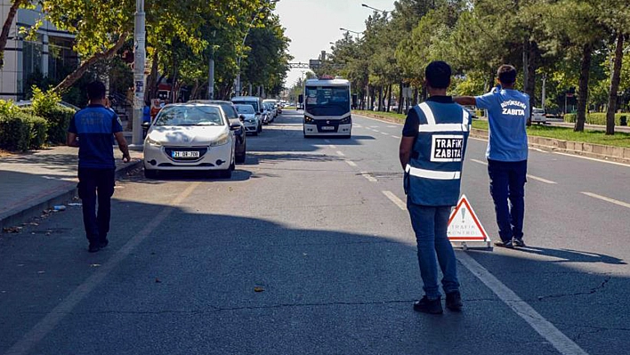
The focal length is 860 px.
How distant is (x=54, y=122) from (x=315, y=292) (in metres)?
19.3

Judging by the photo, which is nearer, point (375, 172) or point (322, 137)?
point (375, 172)

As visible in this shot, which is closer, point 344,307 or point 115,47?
point 344,307

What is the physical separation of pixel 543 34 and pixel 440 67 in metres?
37.7

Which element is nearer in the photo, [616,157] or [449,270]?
[449,270]

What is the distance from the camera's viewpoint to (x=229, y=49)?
42.2 meters

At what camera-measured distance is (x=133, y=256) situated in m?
8.77

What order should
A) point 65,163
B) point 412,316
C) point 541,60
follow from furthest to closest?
point 541,60 > point 65,163 > point 412,316

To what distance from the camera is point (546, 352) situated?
17.8 ft

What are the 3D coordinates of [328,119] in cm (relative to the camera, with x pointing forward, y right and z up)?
(3806, 61, 256)

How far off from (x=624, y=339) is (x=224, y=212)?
7326mm

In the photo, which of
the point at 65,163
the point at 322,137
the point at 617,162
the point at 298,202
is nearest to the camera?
the point at 298,202

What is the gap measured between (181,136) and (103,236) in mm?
8212

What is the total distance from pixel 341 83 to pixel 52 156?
20212 mm

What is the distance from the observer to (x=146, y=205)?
12992mm

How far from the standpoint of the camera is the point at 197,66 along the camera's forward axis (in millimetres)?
38344

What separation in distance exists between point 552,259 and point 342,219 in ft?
11.5

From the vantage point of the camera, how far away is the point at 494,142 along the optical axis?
9.27 metres

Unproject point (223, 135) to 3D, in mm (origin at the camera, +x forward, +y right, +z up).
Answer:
(17734, -1882, 863)

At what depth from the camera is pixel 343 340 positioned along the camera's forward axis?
5.69m

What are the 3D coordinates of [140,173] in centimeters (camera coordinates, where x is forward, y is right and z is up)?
(1862, -379, 8)

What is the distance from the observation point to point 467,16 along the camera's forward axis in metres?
53.4

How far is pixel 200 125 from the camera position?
18203 mm
